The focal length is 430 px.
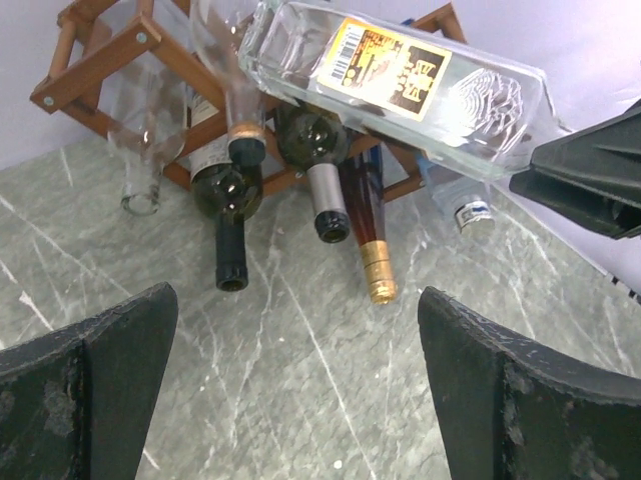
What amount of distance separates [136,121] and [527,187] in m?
0.309

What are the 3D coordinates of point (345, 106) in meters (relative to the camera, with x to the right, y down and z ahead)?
(0.015, -0.084, 0.273)

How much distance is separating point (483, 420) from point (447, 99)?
214mm

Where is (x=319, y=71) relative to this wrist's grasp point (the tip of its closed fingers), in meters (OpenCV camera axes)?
(0.008, -0.126, 0.128)

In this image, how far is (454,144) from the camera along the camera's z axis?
0.858 feet

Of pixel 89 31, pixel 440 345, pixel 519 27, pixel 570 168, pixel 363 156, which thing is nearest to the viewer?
pixel 440 345

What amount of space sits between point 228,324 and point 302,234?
0.495 ft

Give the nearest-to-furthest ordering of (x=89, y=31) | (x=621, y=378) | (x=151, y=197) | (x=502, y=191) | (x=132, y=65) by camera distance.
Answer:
(x=621, y=378), (x=151, y=197), (x=132, y=65), (x=89, y=31), (x=502, y=191)

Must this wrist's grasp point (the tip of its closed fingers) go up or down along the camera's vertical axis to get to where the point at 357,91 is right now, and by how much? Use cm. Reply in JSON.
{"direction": "up", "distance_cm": 11.1}

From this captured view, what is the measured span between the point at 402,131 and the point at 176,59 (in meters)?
0.204

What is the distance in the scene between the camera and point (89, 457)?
0.090m

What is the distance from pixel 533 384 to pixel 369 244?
1.285ft

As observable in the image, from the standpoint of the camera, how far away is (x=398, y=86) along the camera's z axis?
266 mm

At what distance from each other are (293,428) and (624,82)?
58.4 cm

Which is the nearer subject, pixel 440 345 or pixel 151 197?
pixel 440 345

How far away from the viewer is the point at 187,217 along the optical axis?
0.509m

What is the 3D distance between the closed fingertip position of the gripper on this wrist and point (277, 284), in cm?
34.4

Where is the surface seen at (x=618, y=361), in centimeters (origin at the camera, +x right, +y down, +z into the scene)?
(38.1, 15.6, 55.3)

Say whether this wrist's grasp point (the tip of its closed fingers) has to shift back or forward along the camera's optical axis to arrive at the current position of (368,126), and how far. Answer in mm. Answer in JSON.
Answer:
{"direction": "forward", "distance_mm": 137}

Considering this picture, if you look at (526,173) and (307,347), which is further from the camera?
(307,347)

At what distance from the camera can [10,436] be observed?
0.219ft

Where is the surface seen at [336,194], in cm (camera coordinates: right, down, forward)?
(1.3, -3.9, 36.9)

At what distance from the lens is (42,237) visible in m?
0.447

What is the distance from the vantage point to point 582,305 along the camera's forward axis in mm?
593

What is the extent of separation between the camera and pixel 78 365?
0.281 ft

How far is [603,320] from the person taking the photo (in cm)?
58.7
